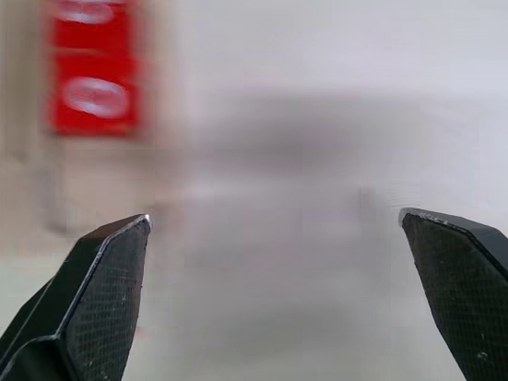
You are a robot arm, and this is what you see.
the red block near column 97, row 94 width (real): 1.1 inches
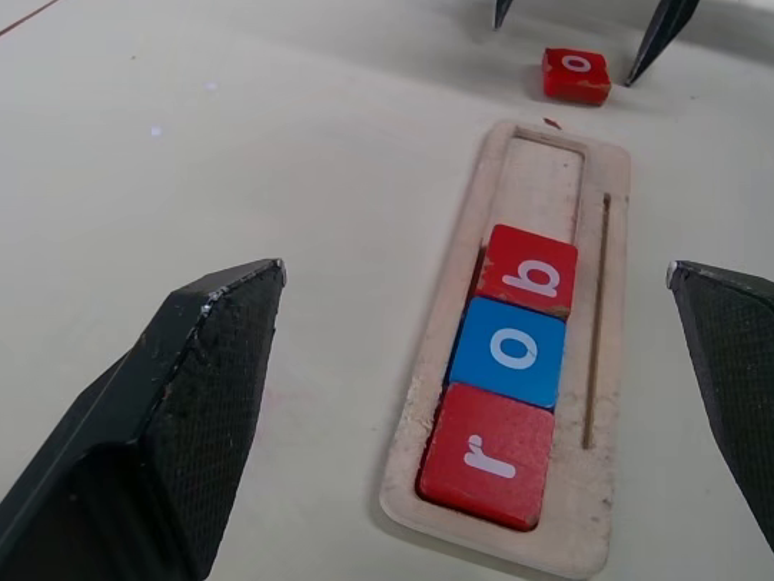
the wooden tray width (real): 2.3 inches
